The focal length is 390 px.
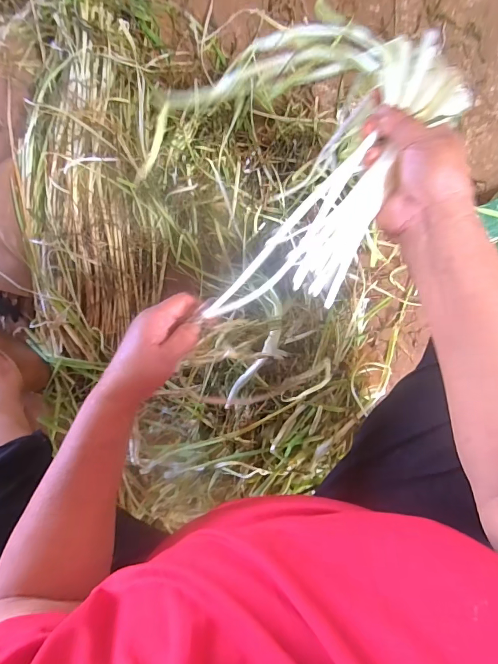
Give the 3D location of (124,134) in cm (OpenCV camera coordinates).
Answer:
(-23.0, -36.5, 71.4)

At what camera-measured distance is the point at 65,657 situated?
0.19m

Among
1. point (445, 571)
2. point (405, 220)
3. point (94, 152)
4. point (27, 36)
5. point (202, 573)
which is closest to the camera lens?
point (445, 571)

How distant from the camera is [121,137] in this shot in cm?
70.8

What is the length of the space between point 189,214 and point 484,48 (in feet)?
2.04

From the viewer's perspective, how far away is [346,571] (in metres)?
0.23

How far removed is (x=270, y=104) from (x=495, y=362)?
2.257 ft

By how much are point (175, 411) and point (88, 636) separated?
478mm

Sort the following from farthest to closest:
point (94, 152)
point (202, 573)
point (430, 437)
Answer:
1. point (94, 152)
2. point (430, 437)
3. point (202, 573)

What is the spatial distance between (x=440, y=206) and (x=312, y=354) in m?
0.40

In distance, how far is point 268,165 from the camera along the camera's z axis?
0.73 metres

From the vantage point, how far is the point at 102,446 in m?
0.34

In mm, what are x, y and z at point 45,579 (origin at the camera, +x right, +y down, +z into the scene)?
(-157, 192, 299)

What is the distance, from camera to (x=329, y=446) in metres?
0.58

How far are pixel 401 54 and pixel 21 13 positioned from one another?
0.89 meters

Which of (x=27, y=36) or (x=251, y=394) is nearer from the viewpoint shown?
(x=251, y=394)

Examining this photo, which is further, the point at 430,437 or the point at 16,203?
the point at 16,203

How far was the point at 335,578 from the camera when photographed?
22.3 centimetres

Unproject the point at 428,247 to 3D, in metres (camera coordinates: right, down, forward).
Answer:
(0.128, -0.061, 0.276)

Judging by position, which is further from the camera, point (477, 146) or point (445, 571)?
point (477, 146)

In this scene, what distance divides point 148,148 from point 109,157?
7.4cm

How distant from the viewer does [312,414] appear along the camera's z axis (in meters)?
0.61

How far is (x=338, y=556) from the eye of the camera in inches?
9.38
